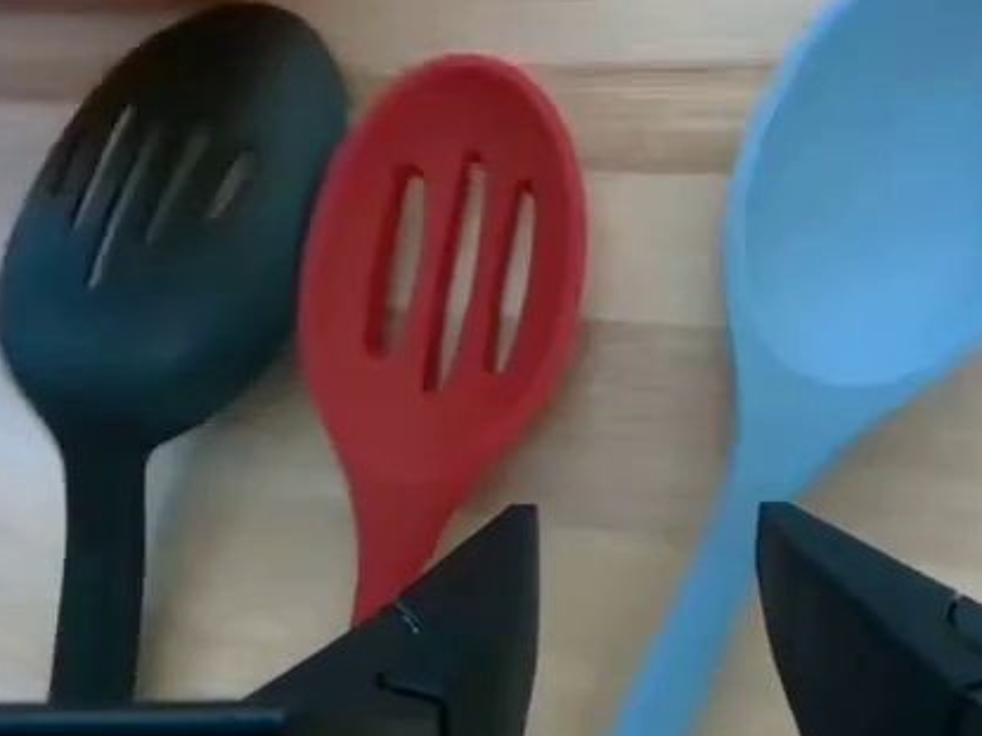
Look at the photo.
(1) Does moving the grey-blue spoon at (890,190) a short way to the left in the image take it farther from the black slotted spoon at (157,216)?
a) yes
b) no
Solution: b
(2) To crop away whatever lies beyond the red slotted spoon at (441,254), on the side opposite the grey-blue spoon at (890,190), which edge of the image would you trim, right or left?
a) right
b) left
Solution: b
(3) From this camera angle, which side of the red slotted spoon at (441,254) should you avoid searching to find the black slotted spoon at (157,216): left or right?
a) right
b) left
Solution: a
